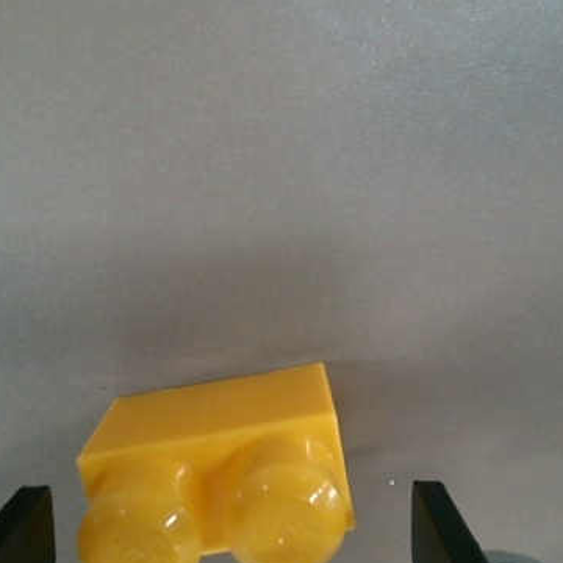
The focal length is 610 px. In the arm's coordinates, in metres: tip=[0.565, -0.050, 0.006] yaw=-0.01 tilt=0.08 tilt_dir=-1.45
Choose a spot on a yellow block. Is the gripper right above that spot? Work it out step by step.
Yellow block: at (229, 463)
Where the gripper would land: (235, 495)
Offset right in the image ~ 0.000 m
Offset up in the image ~ 0.019 m
Image right, in the arm's axes = (cos(yaw), sin(yaw)) = (cos(-0.01), sin(-0.01)) = (1.000, -0.010)
Image up, in the arm's axes = (-sin(yaw), cos(yaw)) = (0.010, 1.000)
Move = offset right * image right + offset up * image up = 0.000 * (1.000, -0.010) + 0.019 * (0.010, 1.000) = (0.000, 0.019) m
Target = tip + move = (0.565, -0.050) + (0.000, 0.019) = (0.565, -0.031) m
Distance to move = sqrt(0.000**2 + 0.019**2) = 0.019 m
Lined up (within 0.02 m)? 0.019 < 0.02, so yes
